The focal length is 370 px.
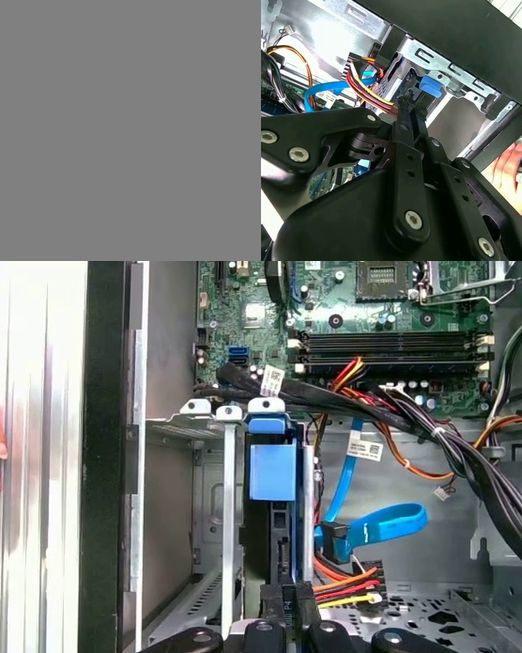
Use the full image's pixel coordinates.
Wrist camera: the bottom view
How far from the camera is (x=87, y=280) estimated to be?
0.169 metres

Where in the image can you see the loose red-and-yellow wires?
[346, 585]

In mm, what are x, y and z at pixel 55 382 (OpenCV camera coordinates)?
(-198, -72, 358)

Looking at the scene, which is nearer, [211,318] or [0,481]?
[211,318]

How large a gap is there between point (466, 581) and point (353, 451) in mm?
158

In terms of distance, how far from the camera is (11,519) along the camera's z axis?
36.2 centimetres

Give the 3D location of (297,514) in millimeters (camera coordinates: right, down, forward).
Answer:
(18, 28, 184)

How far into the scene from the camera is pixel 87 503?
167mm

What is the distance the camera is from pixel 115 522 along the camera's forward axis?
0.165 meters

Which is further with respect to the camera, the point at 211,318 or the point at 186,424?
the point at 211,318

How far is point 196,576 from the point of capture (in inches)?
12.93

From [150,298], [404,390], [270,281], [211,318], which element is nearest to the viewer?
[150,298]

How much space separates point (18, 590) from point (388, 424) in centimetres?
37.0

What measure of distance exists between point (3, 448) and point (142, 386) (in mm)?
272

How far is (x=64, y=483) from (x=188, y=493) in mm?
130

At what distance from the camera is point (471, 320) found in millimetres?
299

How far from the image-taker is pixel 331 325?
311 mm

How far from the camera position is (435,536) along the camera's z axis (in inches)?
12.43
